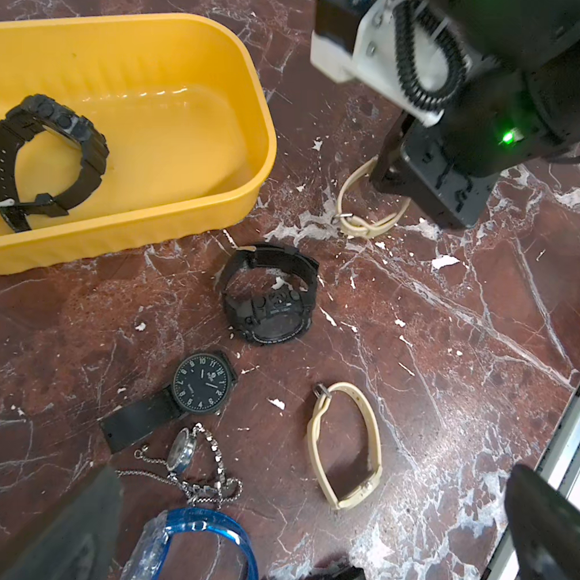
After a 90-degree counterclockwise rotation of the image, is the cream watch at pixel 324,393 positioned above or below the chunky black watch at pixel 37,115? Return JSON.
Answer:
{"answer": "above"}
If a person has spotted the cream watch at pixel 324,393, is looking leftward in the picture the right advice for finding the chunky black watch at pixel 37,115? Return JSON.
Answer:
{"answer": "yes"}
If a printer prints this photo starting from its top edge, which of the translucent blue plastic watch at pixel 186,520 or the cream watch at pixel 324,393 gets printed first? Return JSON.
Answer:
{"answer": "the cream watch"}
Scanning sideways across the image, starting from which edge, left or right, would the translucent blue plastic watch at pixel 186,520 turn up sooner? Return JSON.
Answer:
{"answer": "left"}
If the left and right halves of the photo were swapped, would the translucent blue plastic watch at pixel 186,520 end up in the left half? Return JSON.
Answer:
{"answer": "no"}
